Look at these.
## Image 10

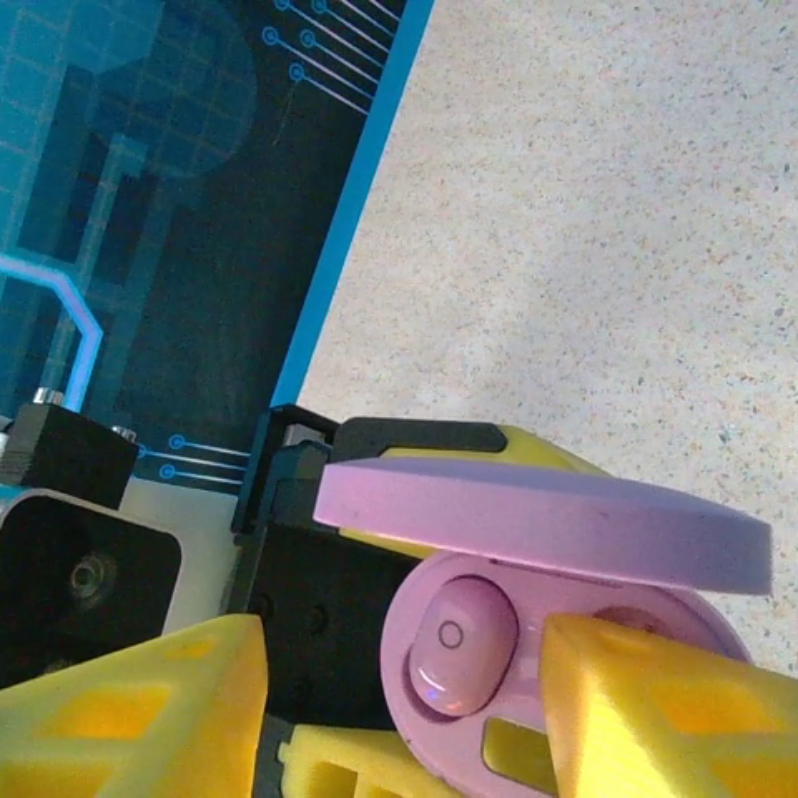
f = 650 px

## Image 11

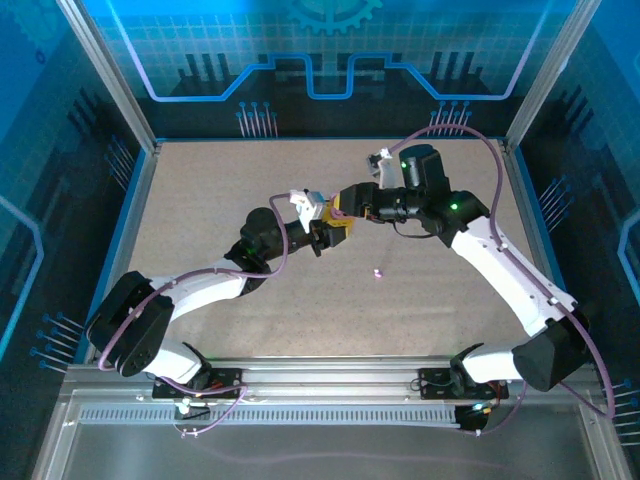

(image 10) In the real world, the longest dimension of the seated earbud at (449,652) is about 2 cm.
